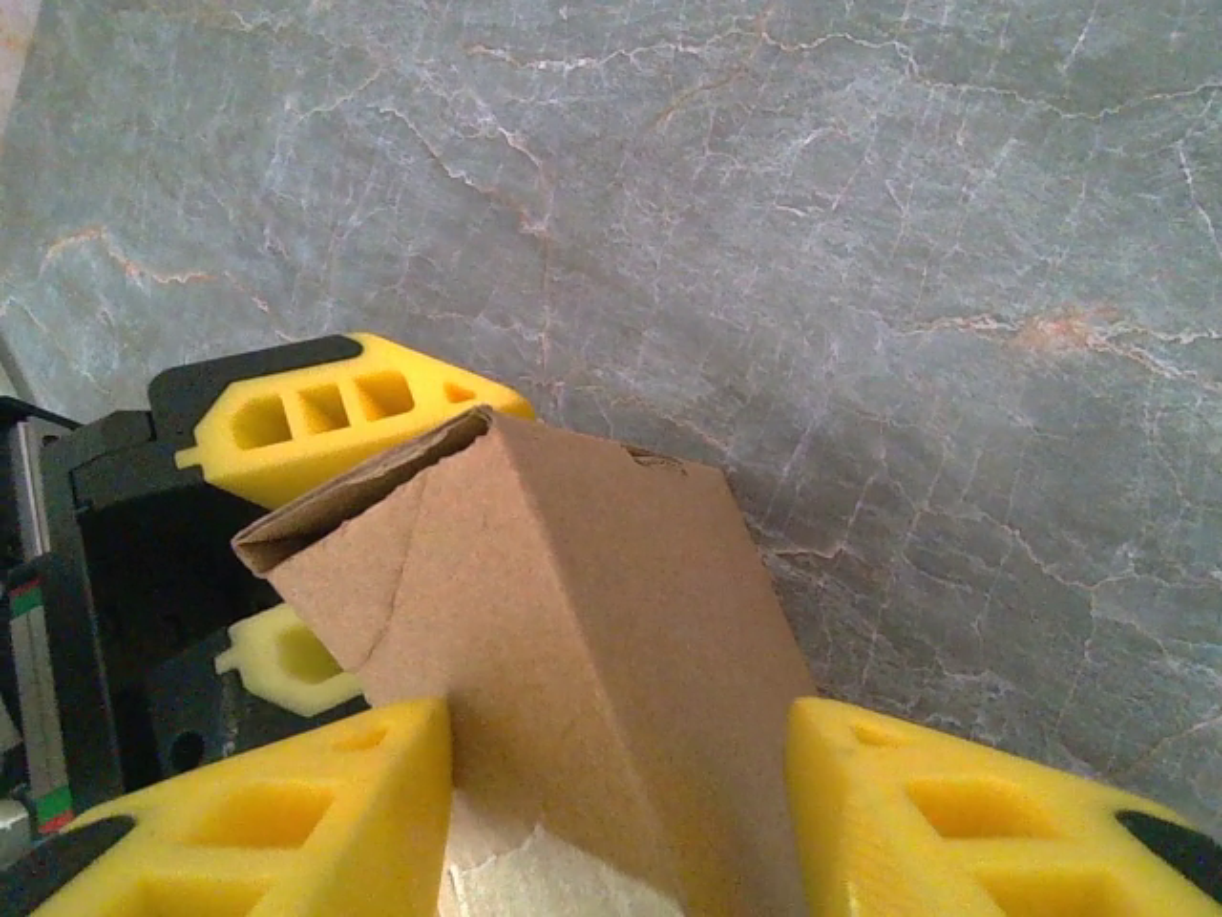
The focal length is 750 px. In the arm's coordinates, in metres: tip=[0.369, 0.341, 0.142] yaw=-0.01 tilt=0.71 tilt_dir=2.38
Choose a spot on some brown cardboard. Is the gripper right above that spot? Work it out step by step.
Brown cardboard: pixel (562, 581)
Where the gripper would land: (621, 733)
Error right in the picture ≈ -0.001 m
Error up in the picture ≈ 0.020 m
Picture right, in the arm's axes = (cos(yaw), sin(yaw)) = (cos(-0.01), sin(-0.01)) = (1.000, -0.010)
Picture up, in the arm's axes = (-sin(yaw), cos(yaw)) = (0.010, 1.000)
Move = error right * picture right + error up * picture up = -0.001 * (1.000, -0.010) + 0.020 * (0.010, 1.000) = (-0.001, 0.020) m
Goal = tip + move = (0.369, 0.341) + (-0.001, 0.020) = (0.368, 0.361) m
Distance to move = sqrt((-0.001)^2 + 0.020^2) = 0.02002 m
Lined up (within 0.02 m)? 0.02002 >= 0.02, so no
